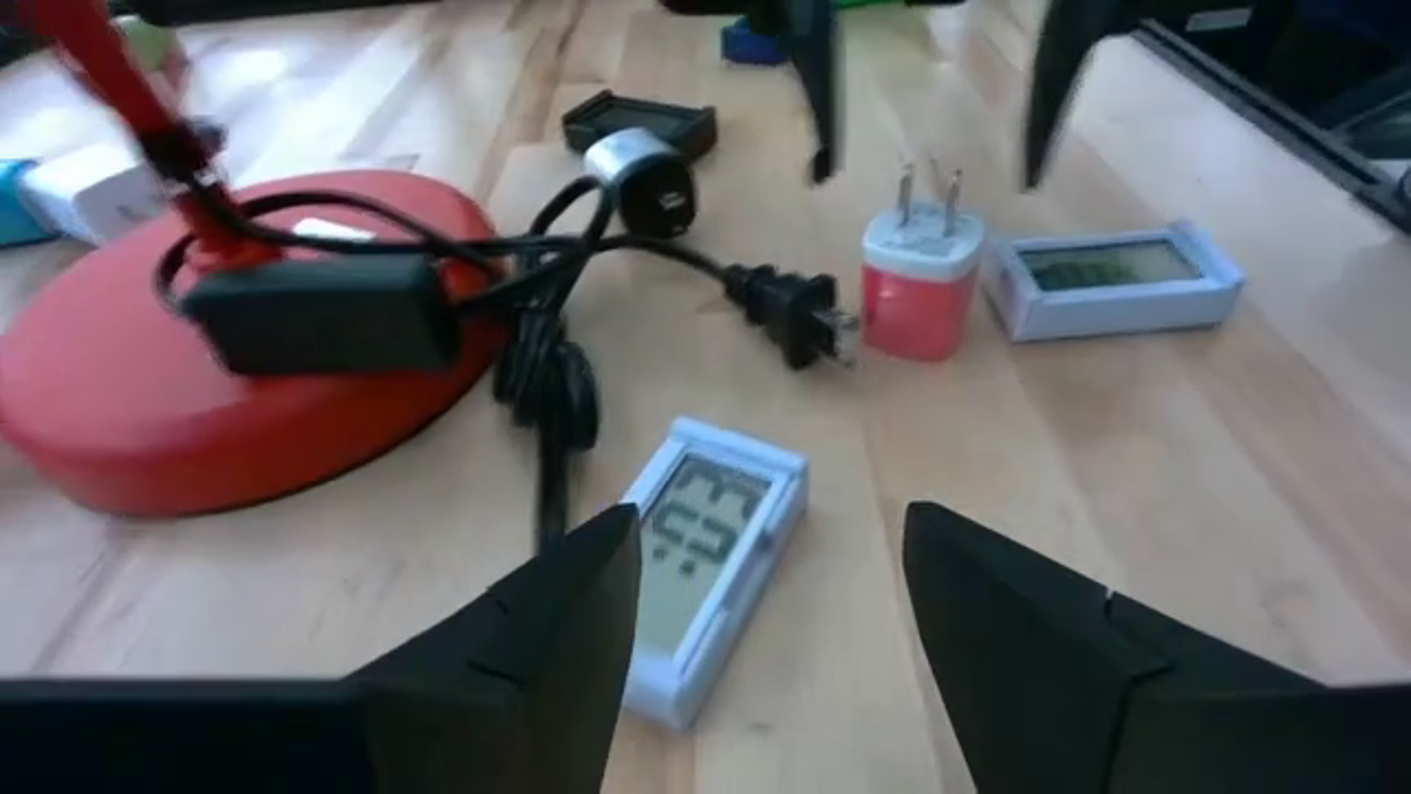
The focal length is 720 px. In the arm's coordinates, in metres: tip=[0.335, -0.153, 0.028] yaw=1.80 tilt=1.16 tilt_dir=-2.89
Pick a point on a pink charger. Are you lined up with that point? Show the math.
Pink charger: at (913, 287)
Where the gripper would land if lowered straight down: (775, 667)
Gap right in the picture ≈ 0.041 m
Gap up in the picture ≈ 0.089 m
Picture right, in the arm's axes = (cos(yaw), sin(yaw)) = (cos(1.80), sin(1.80)) = (-0.227, 0.974)
Picture up, in the arm's axes = (-sin(yaw), cos(yaw)) = (-0.974, -0.227)
Move = gap right × picture right + gap up × picture up = 0.041 × (-0.227, 0.974) + 0.089 × (-0.974, -0.227) = (-0.096, 0.020) m
New position = tip + move = (0.335, -0.153) + (-0.096, 0.020) = (0.239, -0.133) m
Distance to move = √((-0.096)² + 0.020²) = 0.098 m
Lined up (within 0.02 m)? 0.098 ≥ 0.02, so no
